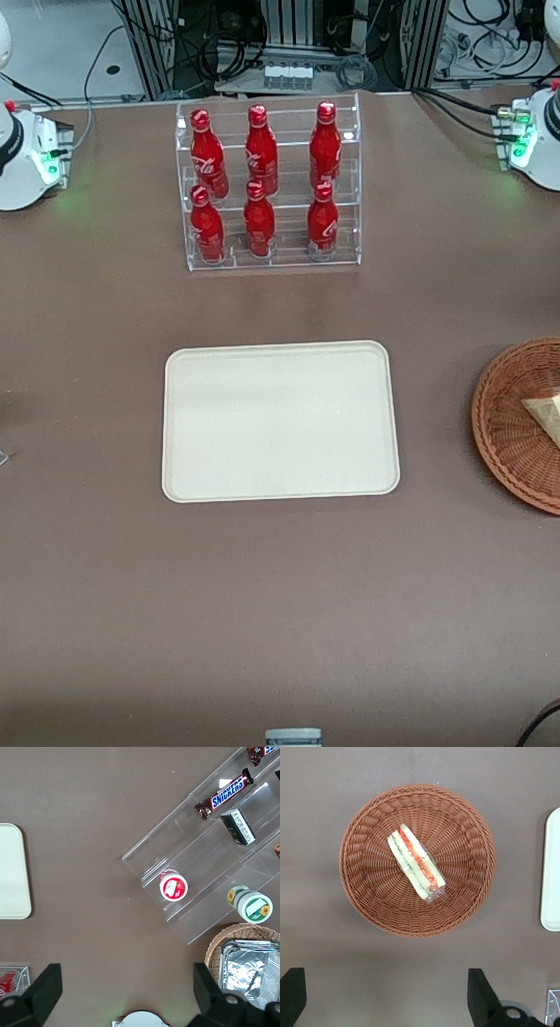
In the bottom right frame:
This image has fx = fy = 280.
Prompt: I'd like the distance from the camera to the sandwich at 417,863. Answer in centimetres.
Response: 47.7 cm

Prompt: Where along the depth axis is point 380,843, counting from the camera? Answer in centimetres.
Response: 54.4 cm

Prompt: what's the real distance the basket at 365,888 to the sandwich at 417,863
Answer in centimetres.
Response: 14.3 cm

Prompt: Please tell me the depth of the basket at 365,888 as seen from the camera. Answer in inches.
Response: 22.1 in

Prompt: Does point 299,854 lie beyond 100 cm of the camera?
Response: No

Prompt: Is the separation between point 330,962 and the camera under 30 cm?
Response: No

